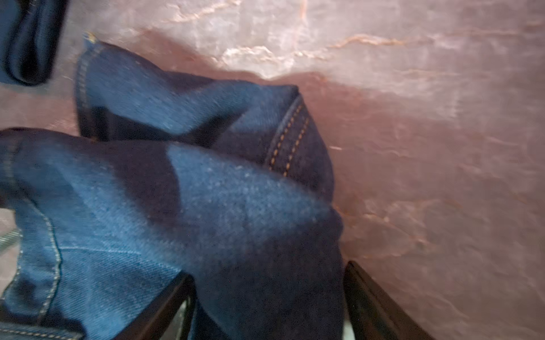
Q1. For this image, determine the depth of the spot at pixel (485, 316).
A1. 7.8cm

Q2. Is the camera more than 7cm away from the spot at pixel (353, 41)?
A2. yes

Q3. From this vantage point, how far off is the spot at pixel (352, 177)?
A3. 10.2cm

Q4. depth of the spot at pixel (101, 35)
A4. 20.4cm

